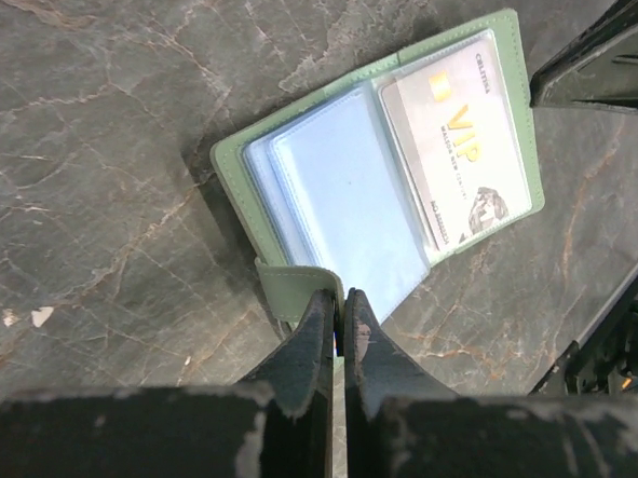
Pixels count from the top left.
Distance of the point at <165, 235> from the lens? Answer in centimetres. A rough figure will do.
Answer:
16 cm
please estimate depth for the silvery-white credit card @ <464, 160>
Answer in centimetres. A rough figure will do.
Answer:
22 cm
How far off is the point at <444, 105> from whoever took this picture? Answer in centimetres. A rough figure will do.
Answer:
21 cm
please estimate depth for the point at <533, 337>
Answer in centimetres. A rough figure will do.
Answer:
31 cm
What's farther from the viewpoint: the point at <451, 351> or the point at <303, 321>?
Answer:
the point at <451, 351>
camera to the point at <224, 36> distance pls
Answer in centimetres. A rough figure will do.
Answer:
16 cm
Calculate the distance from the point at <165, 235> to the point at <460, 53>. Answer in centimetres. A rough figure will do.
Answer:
15 cm
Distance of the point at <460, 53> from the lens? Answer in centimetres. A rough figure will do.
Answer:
21 cm
